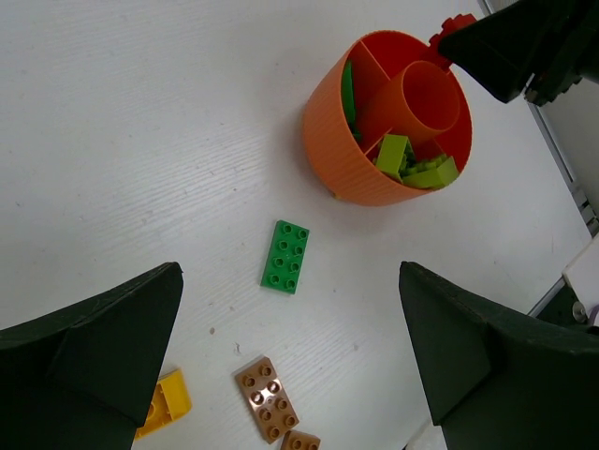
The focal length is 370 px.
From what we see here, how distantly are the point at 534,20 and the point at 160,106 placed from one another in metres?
0.291

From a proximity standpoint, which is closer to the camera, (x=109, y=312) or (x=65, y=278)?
(x=109, y=312)

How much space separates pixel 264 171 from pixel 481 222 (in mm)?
296

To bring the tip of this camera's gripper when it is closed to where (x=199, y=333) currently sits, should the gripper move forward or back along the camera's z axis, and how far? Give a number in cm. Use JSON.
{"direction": "forward", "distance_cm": 15.5}

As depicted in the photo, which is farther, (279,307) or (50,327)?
(279,307)

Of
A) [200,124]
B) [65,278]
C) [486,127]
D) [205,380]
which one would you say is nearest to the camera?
[65,278]

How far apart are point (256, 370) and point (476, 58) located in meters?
0.305

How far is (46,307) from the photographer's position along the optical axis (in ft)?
0.864

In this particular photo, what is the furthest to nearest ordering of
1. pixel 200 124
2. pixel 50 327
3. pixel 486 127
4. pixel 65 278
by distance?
pixel 486 127 > pixel 200 124 > pixel 65 278 > pixel 50 327

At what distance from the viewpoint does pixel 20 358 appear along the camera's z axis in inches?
2.63

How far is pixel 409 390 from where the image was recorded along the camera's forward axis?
38.2 cm

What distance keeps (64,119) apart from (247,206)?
162mm

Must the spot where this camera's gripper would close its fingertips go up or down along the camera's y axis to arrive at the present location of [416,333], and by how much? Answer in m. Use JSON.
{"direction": "down", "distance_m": 0.021}

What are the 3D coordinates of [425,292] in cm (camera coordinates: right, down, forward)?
(4.0, 2.0, 11.9)

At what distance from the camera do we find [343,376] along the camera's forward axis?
0.353 meters

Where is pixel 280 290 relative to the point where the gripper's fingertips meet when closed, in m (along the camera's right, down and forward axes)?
(-0.014, 0.038, 0.183)

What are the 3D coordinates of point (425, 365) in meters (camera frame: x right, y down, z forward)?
(0.041, 0.045, 0.121)

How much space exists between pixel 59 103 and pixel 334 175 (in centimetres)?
23.1

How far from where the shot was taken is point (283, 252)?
0.340m

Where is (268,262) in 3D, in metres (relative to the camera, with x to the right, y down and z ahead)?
(-0.031, 0.029, 0.334)

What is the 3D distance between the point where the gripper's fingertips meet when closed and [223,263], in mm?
185

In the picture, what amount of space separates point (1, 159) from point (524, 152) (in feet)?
2.022

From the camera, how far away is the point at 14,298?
0.256 m

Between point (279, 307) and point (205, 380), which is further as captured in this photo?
point (279, 307)

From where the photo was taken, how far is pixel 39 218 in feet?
0.888

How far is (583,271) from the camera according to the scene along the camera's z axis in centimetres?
54.1

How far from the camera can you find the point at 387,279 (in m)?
0.394
